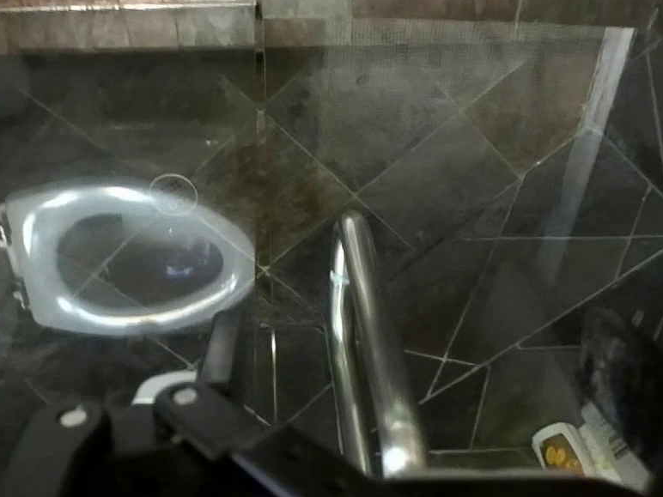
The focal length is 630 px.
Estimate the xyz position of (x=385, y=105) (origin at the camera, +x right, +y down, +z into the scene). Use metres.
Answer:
(0.111, -0.301, 1.334)

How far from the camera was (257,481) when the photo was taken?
0.287 feet

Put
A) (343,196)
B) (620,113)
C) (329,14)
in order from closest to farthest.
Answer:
(329,14), (620,113), (343,196)

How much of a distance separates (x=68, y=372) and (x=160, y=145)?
0.50 m

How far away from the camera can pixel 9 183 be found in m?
1.11

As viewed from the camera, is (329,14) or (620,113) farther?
(620,113)

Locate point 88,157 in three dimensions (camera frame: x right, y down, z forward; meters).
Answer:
(-0.485, -0.181, 1.232)

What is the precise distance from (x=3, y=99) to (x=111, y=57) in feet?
0.79

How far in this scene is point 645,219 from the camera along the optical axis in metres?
1.20

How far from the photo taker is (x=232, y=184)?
4.662 feet

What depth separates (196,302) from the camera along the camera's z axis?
131.6 cm

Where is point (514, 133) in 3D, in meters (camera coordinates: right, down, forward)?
(0.404, -0.255, 1.422)

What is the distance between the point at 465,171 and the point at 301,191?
1.249 ft

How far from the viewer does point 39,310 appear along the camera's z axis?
3.902 feet

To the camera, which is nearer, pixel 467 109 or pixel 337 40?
pixel 337 40

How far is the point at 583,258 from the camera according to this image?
1.33 m

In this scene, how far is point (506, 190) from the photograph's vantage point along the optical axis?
153.1 cm

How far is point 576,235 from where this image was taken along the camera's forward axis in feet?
4.46

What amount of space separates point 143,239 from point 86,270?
12.9 cm

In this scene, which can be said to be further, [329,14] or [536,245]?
[536,245]

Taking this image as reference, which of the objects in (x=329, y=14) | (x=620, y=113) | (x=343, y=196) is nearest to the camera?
(x=329, y=14)

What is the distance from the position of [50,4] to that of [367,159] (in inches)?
27.50

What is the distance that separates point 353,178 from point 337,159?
66 millimetres
